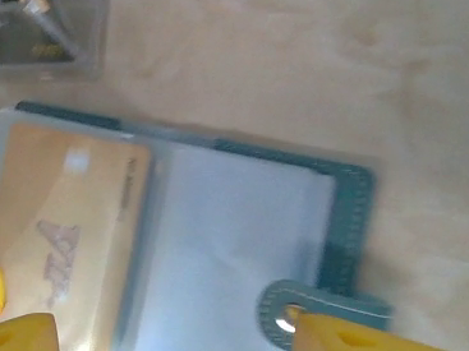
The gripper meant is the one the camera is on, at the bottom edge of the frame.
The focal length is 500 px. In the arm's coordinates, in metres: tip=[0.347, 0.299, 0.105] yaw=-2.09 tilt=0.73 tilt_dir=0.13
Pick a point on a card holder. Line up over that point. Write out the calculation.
Card holder: pixel (240, 217)
Where the gripper would land: (284, 286)
Error right in the image ≈ -0.017 m
Error up in the image ≈ 0.020 m
Image right, in the arm's axes = (cos(yaw), sin(yaw)) = (cos(-2.09), sin(-2.09)) = (-0.496, -0.868)
Image up, in the arm's axes = (-sin(yaw), cos(yaw)) = (0.868, -0.496)
Move = error right × image right + error up × image up = -0.017 × (-0.496, -0.868) + 0.020 × (0.868, -0.496) = (0.026, 0.005) m
Target = tip + move = (0.347, 0.299) + (0.026, 0.005) = (0.373, 0.304) m
Distance to move = √(0.026² + 0.005²) = 0.026 m
Lined up to begin with (within 0.02 m)? 0.026 ≥ 0.02, so no
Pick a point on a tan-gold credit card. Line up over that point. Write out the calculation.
Tan-gold credit card: pixel (69, 188)
Where the gripper would land: (284, 286)
Error right in the image ≈ -0.082 m
Error up in the image ≈ 0.031 m
Image right, in the arm's axes = (cos(yaw), sin(yaw)) = (cos(-2.09), sin(-2.09)) = (-0.496, -0.868)
Image up, in the arm's axes = (-sin(yaw), cos(yaw)) = (0.868, -0.496)
Move = error right × image right + error up × image up = -0.082 × (-0.496, -0.868) + 0.031 × (0.868, -0.496) = (0.068, 0.056) m
Target = tip + move = (0.347, 0.299) + (0.068, 0.056) = (0.415, 0.355) m
Distance to move = √(0.068² + 0.056²) = 0.088 m
Lined up to begin with (within 0.02 m)? 0.088 ≥ 0.02, so no
